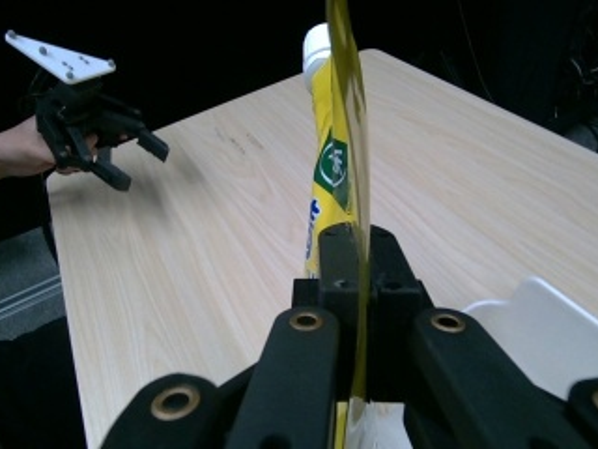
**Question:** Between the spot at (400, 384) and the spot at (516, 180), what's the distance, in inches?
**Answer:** approx. 17.8 in

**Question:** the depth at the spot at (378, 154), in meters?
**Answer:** approx. 0.530 m

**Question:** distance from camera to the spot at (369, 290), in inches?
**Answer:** approx. 3.1 in

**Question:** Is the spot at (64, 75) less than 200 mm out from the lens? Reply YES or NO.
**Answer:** NO

